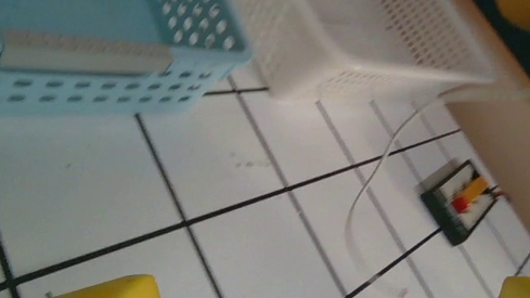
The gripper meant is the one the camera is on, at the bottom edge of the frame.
Gripper-to-blue basket at (105,14) alignment offset, please.

Left: 17.0 cm and up: 1.4 cm.

From the tips of the fingers, how far forward along the approach axis is the blue basket at (105,14)?

Roughly 26.8 cm.

